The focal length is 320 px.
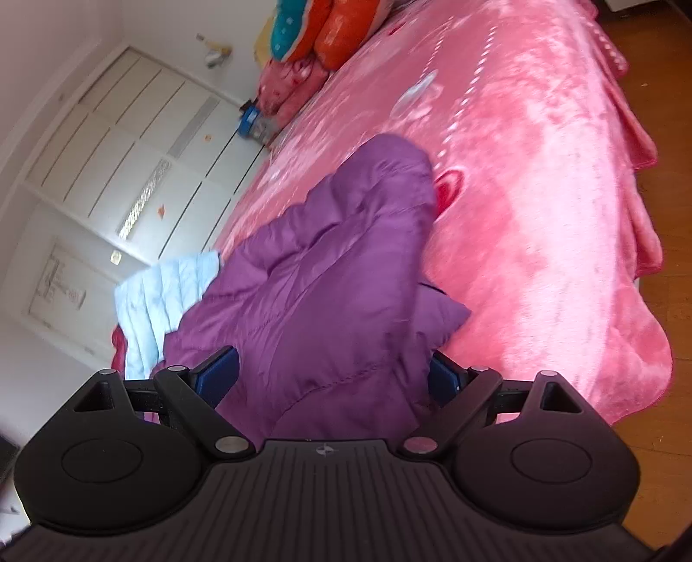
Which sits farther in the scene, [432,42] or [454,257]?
[432,42]

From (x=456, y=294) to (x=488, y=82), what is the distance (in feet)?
0.730

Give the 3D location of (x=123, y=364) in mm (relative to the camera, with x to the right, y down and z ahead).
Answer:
(-452, 172, 552)

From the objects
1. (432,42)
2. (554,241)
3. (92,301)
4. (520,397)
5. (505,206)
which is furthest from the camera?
(92,301)

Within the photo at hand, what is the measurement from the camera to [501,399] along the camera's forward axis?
8.6 centimetres

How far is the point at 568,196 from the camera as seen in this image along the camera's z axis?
15.0 cm

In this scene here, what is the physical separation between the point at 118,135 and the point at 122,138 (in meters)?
0.049

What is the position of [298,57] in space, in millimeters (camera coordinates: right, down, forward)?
(-187, -1005, 1192)

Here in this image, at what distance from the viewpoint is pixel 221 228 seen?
2516mm

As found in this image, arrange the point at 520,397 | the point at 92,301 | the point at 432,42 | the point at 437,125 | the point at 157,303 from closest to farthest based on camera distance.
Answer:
the point at 520,397 → the point at 437,125 → the point at 432,42 → the point at 157,303 → the point at 92,301

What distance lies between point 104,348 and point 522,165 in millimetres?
3338

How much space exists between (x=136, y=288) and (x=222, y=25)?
2.149 meters

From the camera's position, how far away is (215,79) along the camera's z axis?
226.8 cm

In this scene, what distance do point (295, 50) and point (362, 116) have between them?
3.244ft

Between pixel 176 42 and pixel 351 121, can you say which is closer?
pixel 351 121

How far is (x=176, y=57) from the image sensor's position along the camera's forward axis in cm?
207.1

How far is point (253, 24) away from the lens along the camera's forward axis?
158.9cm

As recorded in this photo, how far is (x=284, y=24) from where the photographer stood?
96.4 centimetres

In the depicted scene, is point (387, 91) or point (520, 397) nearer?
point (520, 397)

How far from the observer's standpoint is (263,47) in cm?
171.9

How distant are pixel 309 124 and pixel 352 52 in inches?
20.19

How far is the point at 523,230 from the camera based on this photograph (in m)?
0.168

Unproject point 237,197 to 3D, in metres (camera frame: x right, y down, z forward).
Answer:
(-0.870, -0.712, 2.578)
